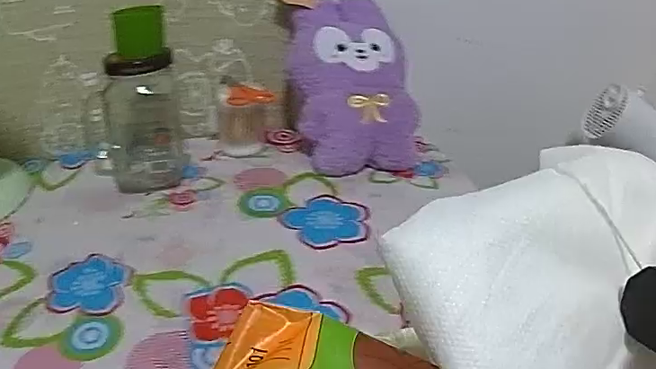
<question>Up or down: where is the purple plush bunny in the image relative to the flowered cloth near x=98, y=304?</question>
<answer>up</answer>
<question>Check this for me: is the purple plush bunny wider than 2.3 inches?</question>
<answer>yes</answer>
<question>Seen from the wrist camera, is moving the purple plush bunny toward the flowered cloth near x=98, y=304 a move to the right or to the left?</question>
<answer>left</answer>
